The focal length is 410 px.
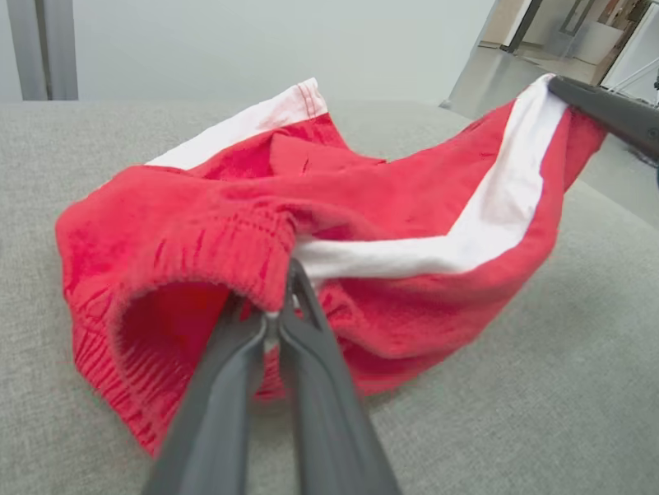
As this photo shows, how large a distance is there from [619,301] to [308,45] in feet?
2.151

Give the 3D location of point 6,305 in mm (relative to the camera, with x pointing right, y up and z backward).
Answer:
(-135, -24, -147)

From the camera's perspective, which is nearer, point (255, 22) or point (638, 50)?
point (255, 22)

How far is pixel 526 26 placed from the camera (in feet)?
13.327

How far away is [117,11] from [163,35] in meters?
0.076

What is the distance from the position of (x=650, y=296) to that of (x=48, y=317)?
42.0 centimetres

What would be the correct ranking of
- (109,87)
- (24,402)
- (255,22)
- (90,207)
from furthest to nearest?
1. (255,22)
2. (109,87)
3. (90,207)
4. (24,402)

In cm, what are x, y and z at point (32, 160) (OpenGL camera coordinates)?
(-18.3, 5.5, -22.0)

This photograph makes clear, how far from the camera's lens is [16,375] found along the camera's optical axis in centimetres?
13.0

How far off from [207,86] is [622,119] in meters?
0.614

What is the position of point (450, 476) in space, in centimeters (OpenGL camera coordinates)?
(5.0, -9.4, -17.3)

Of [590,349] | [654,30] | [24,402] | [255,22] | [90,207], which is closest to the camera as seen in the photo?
[24,402]

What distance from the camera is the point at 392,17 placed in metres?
0.848

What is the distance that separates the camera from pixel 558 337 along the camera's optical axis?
0.872ft

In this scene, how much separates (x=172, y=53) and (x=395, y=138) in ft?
1.351

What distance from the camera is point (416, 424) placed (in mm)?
183

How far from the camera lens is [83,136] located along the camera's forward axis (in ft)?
0.848

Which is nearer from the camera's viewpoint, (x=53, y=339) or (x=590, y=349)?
(x=53, y=339)

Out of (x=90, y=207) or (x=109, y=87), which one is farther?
(x=109, y=87)

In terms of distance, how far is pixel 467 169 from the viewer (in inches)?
9.41

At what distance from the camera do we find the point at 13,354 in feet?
0.440

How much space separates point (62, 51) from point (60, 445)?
0.596 m

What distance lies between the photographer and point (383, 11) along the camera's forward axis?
0.824 metres
